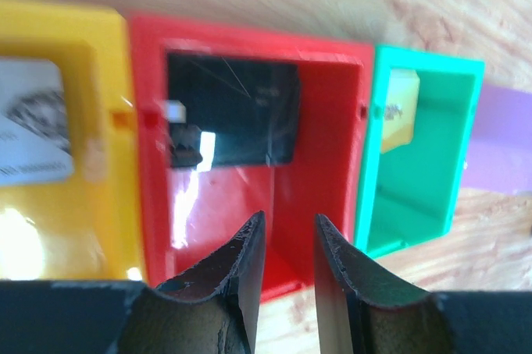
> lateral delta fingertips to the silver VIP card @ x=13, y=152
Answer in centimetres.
12.6 centimetres left
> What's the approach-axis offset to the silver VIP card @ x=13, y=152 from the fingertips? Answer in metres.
0.025 metres
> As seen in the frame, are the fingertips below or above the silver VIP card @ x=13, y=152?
below
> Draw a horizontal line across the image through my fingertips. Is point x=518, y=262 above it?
no
